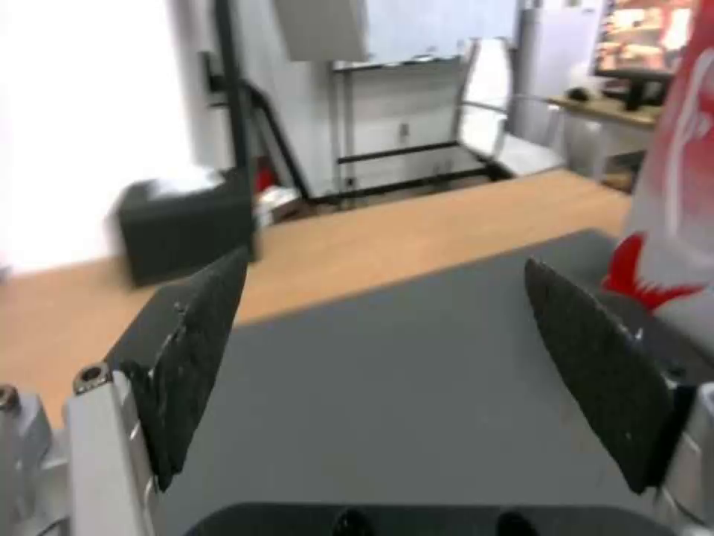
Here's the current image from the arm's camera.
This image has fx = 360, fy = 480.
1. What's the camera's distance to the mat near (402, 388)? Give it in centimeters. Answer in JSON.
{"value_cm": 39.6}
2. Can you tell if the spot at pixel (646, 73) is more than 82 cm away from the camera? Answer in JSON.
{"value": true}
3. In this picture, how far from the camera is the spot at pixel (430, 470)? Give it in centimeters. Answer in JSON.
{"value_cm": 32.4}
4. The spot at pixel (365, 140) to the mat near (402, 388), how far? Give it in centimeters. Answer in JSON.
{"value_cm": 281.8}
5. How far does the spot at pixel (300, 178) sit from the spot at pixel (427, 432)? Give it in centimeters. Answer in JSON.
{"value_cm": 219.0}
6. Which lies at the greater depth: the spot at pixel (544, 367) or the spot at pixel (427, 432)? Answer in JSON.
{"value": "spot at pixel (544, 367)"}
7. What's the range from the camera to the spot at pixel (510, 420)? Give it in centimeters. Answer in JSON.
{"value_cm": 35.9}
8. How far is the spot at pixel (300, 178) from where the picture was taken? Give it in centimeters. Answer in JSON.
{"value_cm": 242.0}
